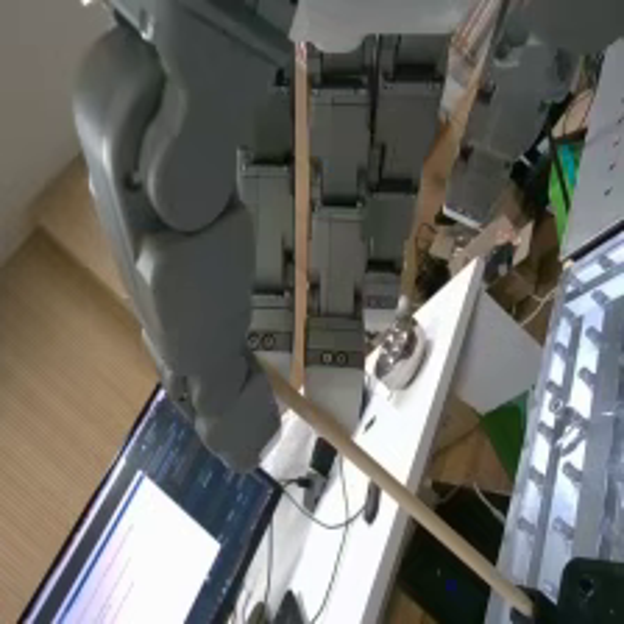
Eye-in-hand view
Query: I'm trying to tell which is farther from the camera, the spot at 447,229 or the monitor seen at 154,516.
Result: the spot at 447,229
Query: How far away does the spot at 23,257 sit from the point where this was shot? Answer in centimetres.
Result: roughly 245 cm
Query: The spot at 469,87 closer than the spot at 37,143?
Result: no
Query: the depth at the spot at 34,458? Answer in centimetres.
Result: roughly 221 cm
